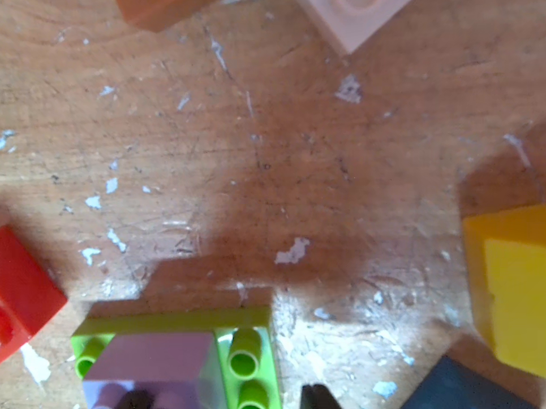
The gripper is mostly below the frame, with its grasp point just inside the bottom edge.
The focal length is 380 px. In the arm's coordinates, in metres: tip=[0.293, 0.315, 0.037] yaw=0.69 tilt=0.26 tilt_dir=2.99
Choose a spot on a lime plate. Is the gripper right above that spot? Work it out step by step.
Lime plate: at (249, 370)
Spot straight below the gripper: (234, 377)
Offset right in the picture ≈ 0.003 m
Offset up in the picture ≈ 0.001 m
Picture right, in the arm's axes = (cos(yaw), sin(yaw)) = (cos(0.69), sin(0.69)) = (0.771, 0.637)
Picture up, in the arm's axes = (-sin(yaw), cos(yaw)) = (-0.637, 0.771)
Move = offset right × picture right + offset up × picture up = 0.003 × (0.771, 0.637) + 0.001 × (-0.637, 0.771) = (0.002, 0.003) m
New position = tip + move = (0.293, 0.315) + (0.002, 0.003) = (0.295, 0.318) m
Distance to move = √(0.002² + 0.003²) = 0.004 m
Lined up (within 0.02 m)? 0.004 < 0.02, so yes
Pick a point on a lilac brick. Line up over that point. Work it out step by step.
Lilac brick: at (158, 359)
Spot straight below the gripper: (234, 377)
Offset right in the picture ≈ -0.019 m
Offset up in the picture ≈ 0.008 m
Picture right, in the arm's axes = (cos(yaw), sin(yaw)) = (cos(0.69), sin(0.69)) = (0.771, 0.637)
Picture up, in the arm's axes = (-sin(yaw), cos(yaw)) = (-0.637, 0.771)
Move = offset right × picture right + offset up × picture up = -0.019 × (0.771, 0.637) + 0.008 × (-0.637, 0.771) = (-0.020, -0.006) m
New position = tip + move = (0.293, 0.315) + (-0.020, -0.006) = (0.273, 0.309) m
Distance to move = √((-0.020)² + (-0.006)²) = 0.021 m
Lined up before moving (within 0.02 m)? 0.021 ≥ 0.02, so no
